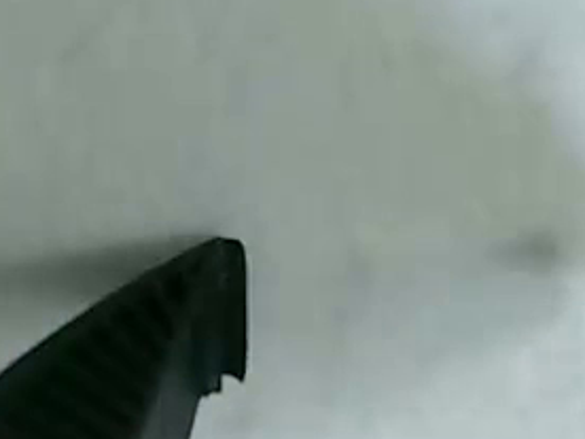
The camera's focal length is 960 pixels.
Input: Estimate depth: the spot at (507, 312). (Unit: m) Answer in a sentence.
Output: I'd estimate 0.13 m.
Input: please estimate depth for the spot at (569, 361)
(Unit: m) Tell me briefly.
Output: 0.13 m from the camera.
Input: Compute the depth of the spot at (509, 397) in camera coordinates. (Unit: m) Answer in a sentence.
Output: It's 0.13 m away.
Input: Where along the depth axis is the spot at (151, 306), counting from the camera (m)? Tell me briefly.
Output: Around 0.11 m.
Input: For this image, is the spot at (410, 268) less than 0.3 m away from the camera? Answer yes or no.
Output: Yes
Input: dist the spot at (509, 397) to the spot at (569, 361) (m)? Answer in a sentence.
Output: I'd say 0.01 m.
